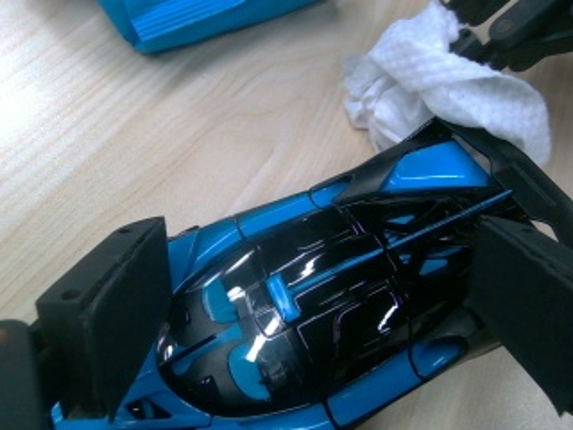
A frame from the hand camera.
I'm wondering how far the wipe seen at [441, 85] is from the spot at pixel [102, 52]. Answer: Straight line: 15 centimetres.
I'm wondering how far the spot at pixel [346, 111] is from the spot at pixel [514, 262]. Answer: Straight line: 11 centimetres.
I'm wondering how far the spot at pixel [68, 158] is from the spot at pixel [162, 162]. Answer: Straight line: 4 centimetres.
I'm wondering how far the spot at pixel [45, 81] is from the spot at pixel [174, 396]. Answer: Straight line: 16 centimetres.
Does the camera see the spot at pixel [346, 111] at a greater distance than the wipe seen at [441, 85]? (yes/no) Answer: Yes.
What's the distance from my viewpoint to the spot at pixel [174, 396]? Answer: Roughly 8 centimetres.
